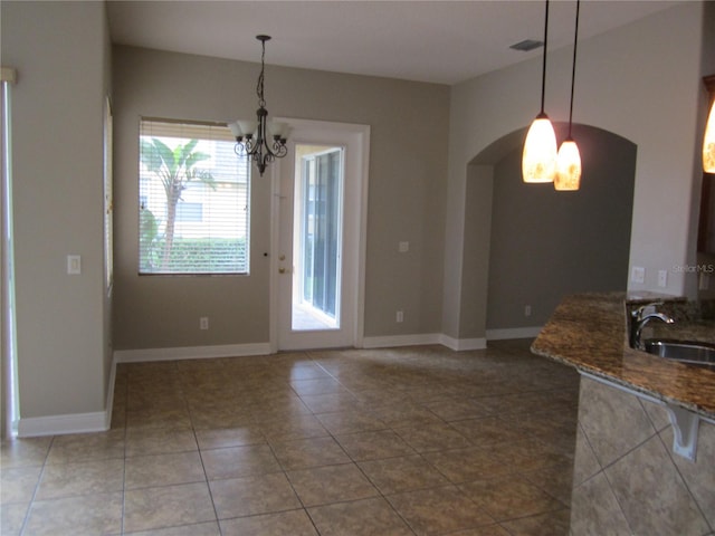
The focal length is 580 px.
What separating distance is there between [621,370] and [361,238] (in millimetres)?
4261

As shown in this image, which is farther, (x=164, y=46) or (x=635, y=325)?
(x=164, y=46)

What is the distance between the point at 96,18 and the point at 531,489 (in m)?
3.69

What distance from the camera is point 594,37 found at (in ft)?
14.1

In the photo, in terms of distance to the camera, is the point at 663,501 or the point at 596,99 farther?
the point at 596,99

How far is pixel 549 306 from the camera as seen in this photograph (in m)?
6.89

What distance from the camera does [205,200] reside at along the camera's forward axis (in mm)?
5480

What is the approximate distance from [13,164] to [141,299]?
81.2 inches

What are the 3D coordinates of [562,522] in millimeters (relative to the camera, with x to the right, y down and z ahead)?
(991, 1229, 2795)

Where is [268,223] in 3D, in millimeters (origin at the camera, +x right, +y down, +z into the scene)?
(-865, -430, 5633)

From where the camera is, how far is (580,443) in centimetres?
231

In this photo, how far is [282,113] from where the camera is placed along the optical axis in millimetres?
5562

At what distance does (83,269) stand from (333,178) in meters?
3.01

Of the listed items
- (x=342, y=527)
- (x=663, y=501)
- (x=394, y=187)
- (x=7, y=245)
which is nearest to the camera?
(x=663, y=501)

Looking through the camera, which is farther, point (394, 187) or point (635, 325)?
point (394, 187)

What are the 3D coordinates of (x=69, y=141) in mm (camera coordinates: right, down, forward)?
(-1747, -770, 3512)

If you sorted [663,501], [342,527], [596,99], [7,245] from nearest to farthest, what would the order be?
[663,501] < [342,527] < [7,245] < [596,99]

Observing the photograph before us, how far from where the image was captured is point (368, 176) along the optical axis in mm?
5953

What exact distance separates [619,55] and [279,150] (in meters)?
2.90

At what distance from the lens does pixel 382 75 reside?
19.1 feet

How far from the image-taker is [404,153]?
610 cm

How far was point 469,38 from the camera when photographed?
4480mm

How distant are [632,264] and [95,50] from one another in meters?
3.74
